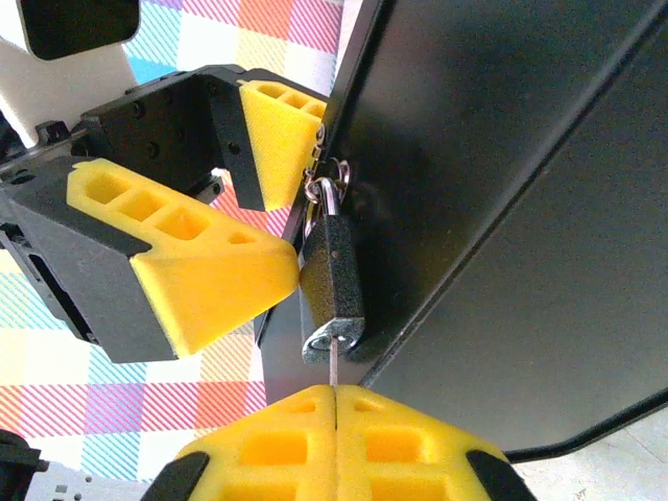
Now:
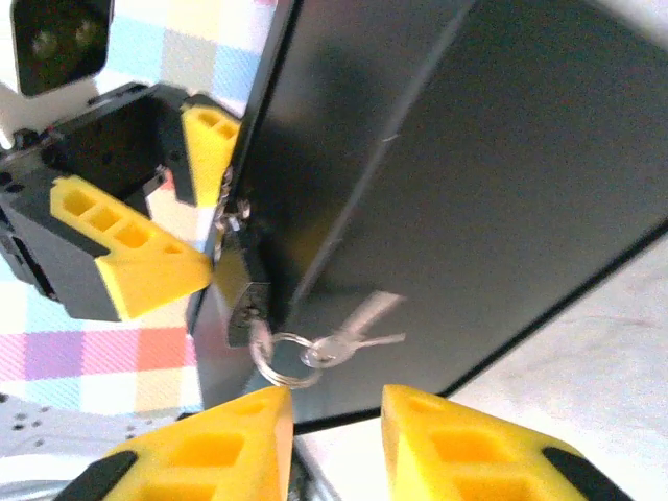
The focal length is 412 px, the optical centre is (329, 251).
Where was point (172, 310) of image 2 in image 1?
[236, 363]
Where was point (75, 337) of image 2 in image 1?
[139, 390]
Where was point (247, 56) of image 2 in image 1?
hidden
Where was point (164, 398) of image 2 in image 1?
hidden
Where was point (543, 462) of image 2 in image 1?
on the gripper
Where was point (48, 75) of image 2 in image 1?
moved
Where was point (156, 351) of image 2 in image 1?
[218, 407]
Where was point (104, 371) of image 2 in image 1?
[166, 427]
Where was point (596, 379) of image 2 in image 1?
out of view
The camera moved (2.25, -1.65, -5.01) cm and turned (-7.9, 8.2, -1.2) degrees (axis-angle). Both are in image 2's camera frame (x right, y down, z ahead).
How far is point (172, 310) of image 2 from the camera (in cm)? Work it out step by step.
Same point in image 1: (236, 363)
Lens distortion: small
Without the rotation = (236, 363) rotated by (7.9, -8.2, 1.2) degrees = (173, 305)
Parallax in y = 305 - 310 = -5 px, too small to triangulate
Depth by eye ~ 77.8 cm
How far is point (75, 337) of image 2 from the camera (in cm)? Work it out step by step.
Same point in image 1: (139, 390)
Lens distortion: small
Without the rotation = (139, 390) rotated by (7.9, -8.2, 1.2) degrees = (68, 333)
Parallax in x = 68 - 75 = -7 px, too small to triangulate
Depth by eye ~ 70.7 cm
